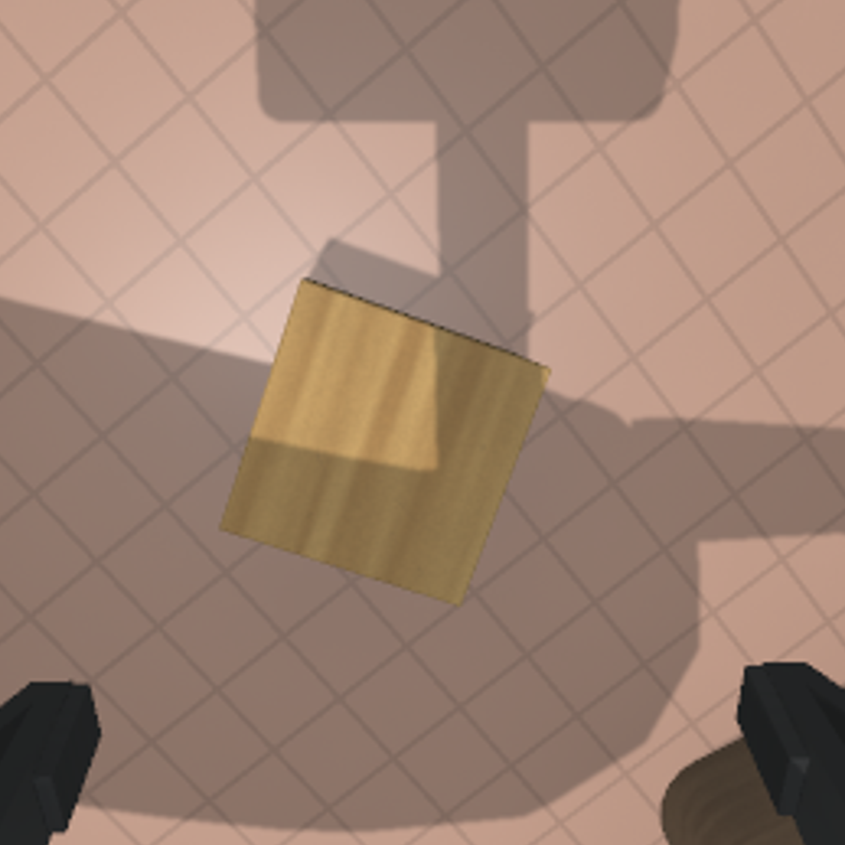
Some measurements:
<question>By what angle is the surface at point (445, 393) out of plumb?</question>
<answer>90°</answer>
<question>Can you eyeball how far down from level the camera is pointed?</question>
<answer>80°</answer>
